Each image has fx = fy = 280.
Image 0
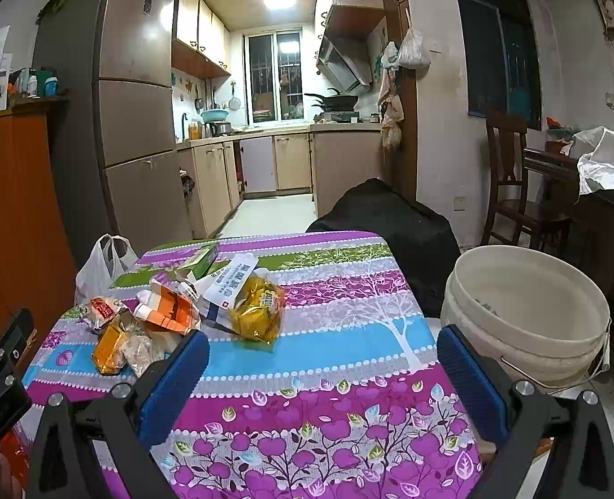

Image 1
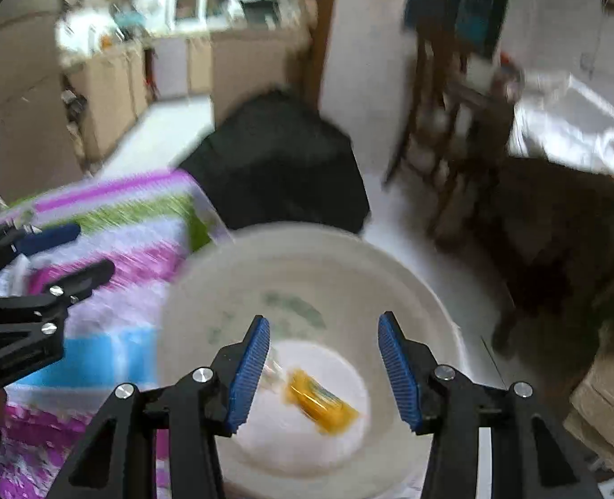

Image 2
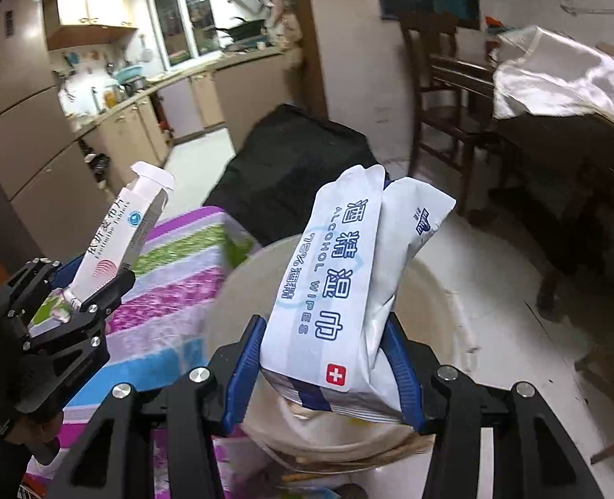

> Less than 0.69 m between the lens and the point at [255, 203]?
no
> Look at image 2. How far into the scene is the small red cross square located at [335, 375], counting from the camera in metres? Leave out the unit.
0.09
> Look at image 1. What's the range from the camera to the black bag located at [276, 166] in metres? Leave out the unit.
1.01
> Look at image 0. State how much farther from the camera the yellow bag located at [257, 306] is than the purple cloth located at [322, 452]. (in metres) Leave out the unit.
0.14
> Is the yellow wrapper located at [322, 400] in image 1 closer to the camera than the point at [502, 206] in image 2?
yes
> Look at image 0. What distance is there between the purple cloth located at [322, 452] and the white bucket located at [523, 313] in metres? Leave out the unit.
0.42
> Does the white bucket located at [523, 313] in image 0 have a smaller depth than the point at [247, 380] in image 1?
no
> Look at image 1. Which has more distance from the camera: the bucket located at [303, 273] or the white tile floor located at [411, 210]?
white tile floor
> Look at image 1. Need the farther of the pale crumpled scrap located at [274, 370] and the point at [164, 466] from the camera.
pale crumpled scrap located at [274, 370]
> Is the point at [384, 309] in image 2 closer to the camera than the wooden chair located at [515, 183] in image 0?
yes
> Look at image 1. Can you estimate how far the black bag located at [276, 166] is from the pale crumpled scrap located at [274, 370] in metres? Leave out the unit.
0.81
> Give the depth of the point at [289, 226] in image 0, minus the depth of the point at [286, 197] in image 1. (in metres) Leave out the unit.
1.32
